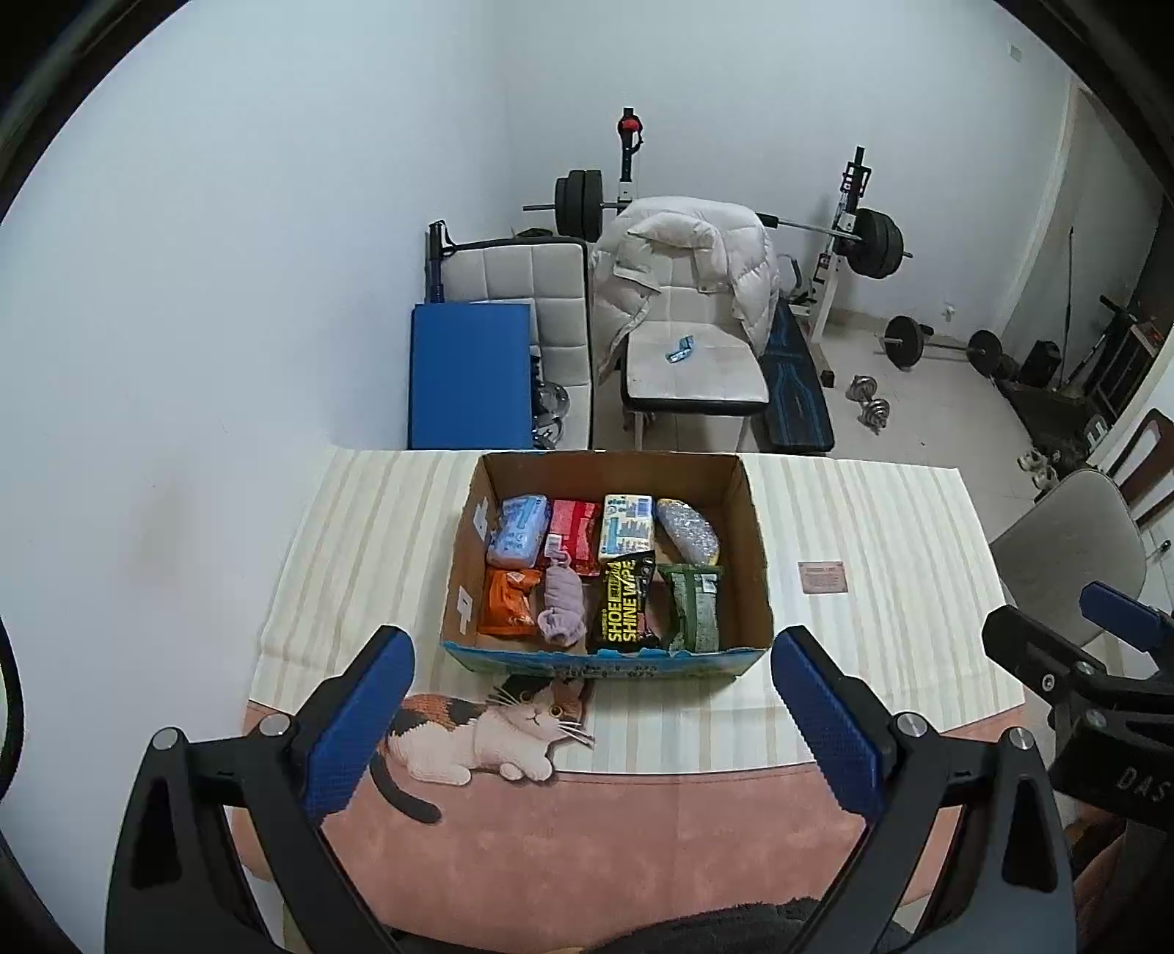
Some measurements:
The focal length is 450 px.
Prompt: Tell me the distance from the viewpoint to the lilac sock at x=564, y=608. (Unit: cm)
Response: 50.9 centimeters from the camera.

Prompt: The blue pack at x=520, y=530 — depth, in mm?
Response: It's about 566 millimeters away.

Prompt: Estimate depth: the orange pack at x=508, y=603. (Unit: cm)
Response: I'd estimate 51.2 centimeters.

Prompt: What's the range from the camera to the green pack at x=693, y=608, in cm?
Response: It's 49.4 centimeters away.

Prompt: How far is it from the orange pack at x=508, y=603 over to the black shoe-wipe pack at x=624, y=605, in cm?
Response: 13.6 centimeters or so.

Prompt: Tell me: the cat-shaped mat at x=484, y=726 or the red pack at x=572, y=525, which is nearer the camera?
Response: The cat-shaped mat, I think.

